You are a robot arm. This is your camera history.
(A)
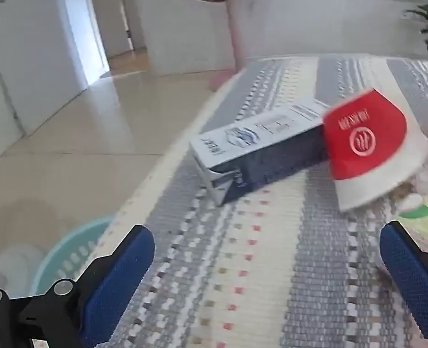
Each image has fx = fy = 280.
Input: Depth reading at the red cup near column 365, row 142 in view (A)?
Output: About 0.18m from the camera.
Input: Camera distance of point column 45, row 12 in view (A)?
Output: 1.62m, roughly.
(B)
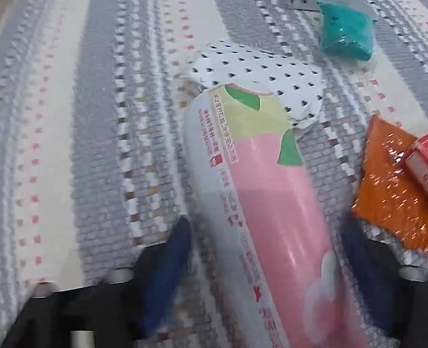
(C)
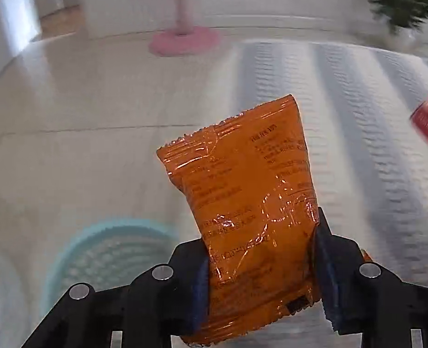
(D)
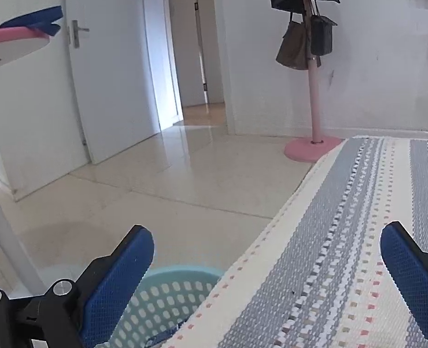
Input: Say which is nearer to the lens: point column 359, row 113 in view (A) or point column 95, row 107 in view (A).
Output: Point column 359, row 113 in view (A), it seems.
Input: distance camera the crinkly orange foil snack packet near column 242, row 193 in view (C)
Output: Approximately 0.10m.
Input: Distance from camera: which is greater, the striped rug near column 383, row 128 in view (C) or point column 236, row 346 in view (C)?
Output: I think the striped rug near column 383, row 128 in view (C).
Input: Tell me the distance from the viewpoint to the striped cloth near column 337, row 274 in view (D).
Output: Close to 0.22m.
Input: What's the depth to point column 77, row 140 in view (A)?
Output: 1.47m from the camera.
